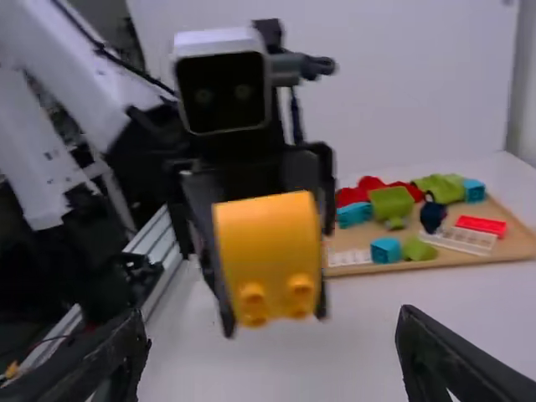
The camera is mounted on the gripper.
> Which way, up or down in the wrist camera picture, should the jaws move so they point straight at the held block?
A: up B: down
A: up
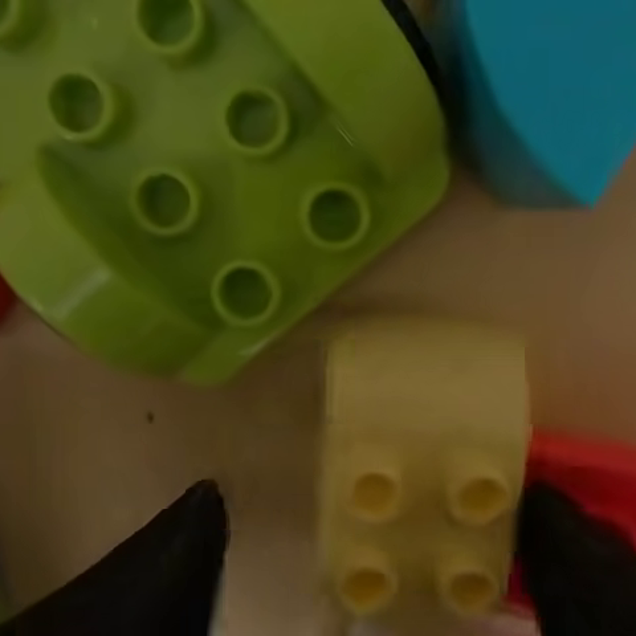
> Which way, up or down in the wrist camera picture, should the jaws move so they point straight at the small yellow two-by-two-stud plastic block located at [423, 398]?
A: down B: up
B: up
